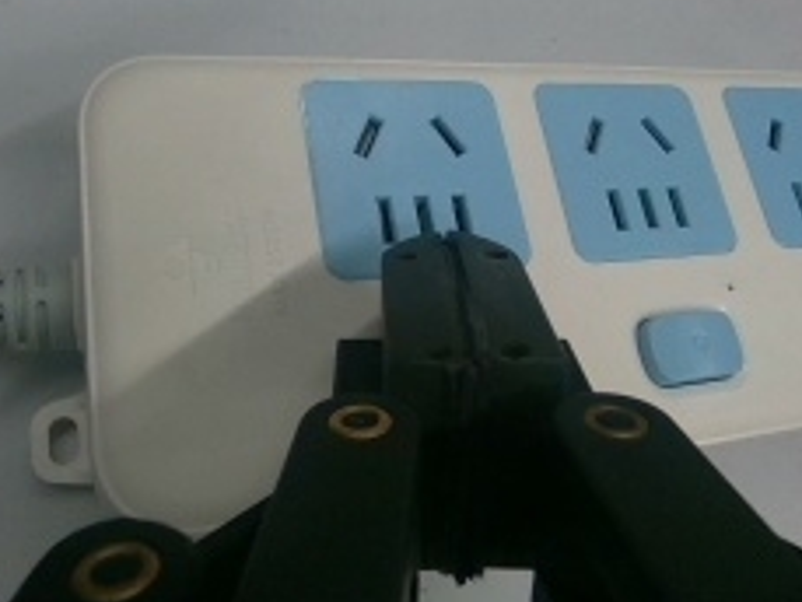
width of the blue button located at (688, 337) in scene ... 1.1 centimetres
